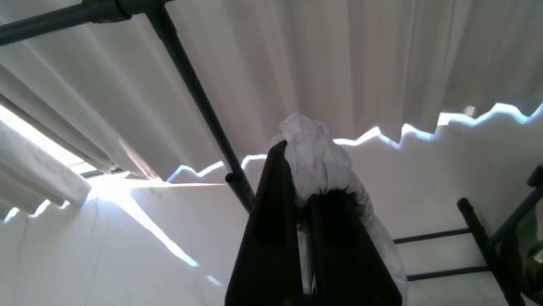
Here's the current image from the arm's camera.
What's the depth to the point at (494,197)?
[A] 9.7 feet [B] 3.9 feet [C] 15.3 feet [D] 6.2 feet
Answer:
B
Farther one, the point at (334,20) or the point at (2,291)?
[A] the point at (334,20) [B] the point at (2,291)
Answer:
B
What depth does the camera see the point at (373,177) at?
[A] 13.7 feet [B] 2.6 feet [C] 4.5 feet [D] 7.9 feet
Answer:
C
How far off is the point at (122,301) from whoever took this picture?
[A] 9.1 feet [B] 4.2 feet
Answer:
B
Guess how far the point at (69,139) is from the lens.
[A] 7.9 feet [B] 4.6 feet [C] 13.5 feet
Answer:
B
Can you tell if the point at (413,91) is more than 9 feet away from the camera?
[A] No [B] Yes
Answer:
A
